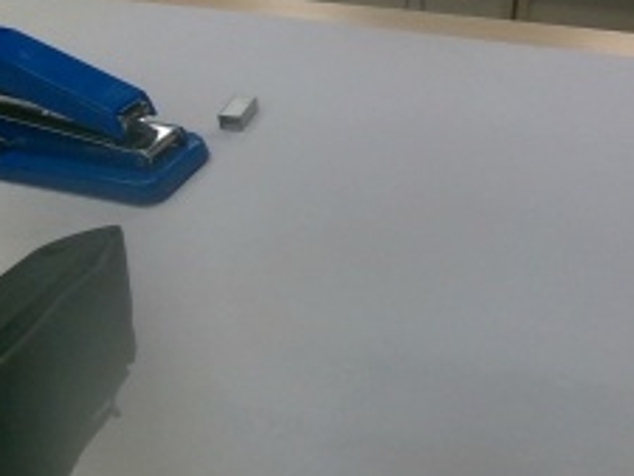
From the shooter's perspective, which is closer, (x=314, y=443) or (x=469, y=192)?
(x=314, y=443)

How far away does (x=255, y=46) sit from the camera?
0.400m

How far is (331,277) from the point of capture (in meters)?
0.224

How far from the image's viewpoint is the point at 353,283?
22.0 centimetres

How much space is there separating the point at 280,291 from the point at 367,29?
25.5cm

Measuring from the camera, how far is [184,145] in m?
0.283

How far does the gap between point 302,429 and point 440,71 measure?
0.244 meters

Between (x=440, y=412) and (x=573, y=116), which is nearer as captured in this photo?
(x=440, y=412)

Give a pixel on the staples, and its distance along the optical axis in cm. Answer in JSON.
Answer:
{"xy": [238, 108], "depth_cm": 31.7}

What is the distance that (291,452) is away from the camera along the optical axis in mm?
171

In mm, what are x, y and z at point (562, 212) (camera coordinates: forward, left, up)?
(242, -99, 10)

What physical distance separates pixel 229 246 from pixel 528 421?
0.126m

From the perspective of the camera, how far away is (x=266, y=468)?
16.8cm

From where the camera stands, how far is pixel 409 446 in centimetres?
16.9

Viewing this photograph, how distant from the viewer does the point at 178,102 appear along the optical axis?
0.342 metres

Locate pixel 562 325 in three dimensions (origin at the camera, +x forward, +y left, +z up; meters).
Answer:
(0.196, -0.080, -0.029)

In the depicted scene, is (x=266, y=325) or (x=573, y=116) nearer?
(x=266, y=325)

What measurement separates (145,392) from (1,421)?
131mm
